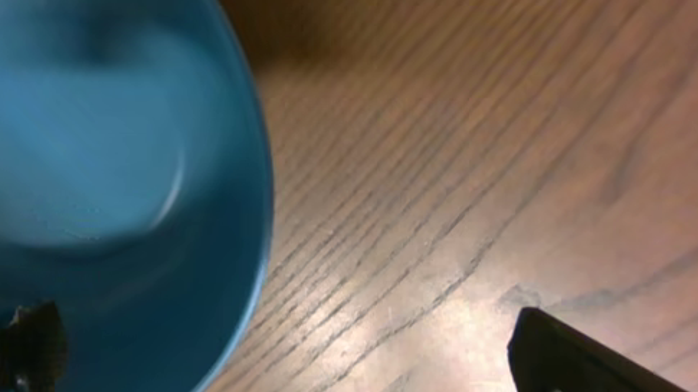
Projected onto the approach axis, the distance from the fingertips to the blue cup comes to 8 centimeters.
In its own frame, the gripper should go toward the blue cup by 9 centimeters left and 0 centimeters up.
